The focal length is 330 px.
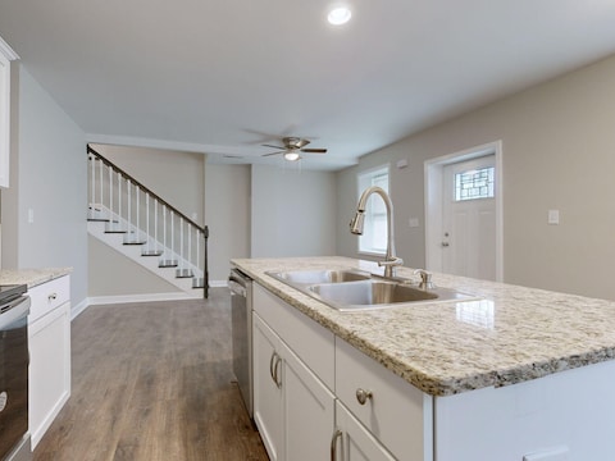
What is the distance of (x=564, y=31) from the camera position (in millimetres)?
2395

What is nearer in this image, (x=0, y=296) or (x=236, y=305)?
(x=0, y=296)

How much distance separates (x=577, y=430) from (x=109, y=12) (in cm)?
273

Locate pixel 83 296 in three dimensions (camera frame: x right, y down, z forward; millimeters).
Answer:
(-2949, 867, 4124)

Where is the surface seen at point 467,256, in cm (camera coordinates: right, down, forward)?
(188, 31, 415)

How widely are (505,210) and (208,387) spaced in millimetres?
3245

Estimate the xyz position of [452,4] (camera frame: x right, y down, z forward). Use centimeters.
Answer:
(84, -133, 204)

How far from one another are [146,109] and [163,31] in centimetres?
150

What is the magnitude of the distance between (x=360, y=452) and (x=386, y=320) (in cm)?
30

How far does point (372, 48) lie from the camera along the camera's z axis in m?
2.48

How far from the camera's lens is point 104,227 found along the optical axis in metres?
4.65

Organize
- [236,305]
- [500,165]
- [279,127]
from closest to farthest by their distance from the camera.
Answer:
[236,305]
[500,165]
[279,127]

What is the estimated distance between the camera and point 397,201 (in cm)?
506

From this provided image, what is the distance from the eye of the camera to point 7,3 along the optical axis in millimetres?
1773

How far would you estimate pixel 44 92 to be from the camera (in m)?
2.88

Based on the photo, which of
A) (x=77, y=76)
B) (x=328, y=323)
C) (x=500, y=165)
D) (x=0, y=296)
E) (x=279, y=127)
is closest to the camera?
(x=328, y=323)

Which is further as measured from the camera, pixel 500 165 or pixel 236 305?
pixel 500 165

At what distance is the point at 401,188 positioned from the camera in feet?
16.4

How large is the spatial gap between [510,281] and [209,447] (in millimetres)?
3186

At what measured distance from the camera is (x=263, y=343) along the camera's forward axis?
5.31ft

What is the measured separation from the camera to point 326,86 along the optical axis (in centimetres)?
309

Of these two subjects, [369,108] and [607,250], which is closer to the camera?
[607,250]

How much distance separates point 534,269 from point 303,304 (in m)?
3.09
